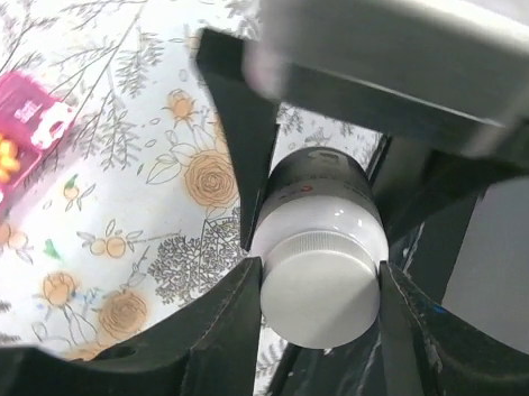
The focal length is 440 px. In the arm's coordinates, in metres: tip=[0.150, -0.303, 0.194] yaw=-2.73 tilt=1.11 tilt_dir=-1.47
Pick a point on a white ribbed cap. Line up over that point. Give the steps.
White ribbed cap: at (320, 286)
Where the gripper would land: (188, 276)
Gap right in the image ≈ -0.006 m (as if seen from straight overhead; perspective puts the point's pixel right of the landing spot)
Gap up in the image ≈ -0.005 m
Image right, in the arm's axes = (cos(yaw), sin(yaw)) = (cos(-2.73), sin(-2.73)) = (-0.916, -0.400)
Image up, in the arm's axes = (-sin(yaw), cos(yaw)) = (0.400, -0.916)
Move = gap right · image right + gap up · image up = -0.006 · (-0.916, -0.400) + (-0.005) · (0.400, -0.916) = (0.003, 0.007) m
Goal = tip + move = (0.150, -0.303) + (0.003, 0.007) = (0.153, -0.296) m
Length of the move = √(0.003² + 0.007²) = 0.008 m
Lined up before moving (within 0.02 m)? 0.008 < 0.02, so yes
